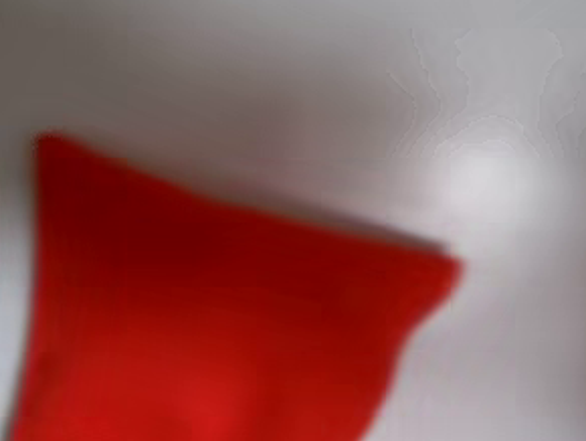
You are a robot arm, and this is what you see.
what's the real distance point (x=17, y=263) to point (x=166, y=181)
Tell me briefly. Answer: Roughly 0.047 m in a straight line.
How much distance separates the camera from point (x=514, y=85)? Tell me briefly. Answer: 0.168 m, roughly.
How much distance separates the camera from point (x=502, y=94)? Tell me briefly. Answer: Close to 0.168 m.
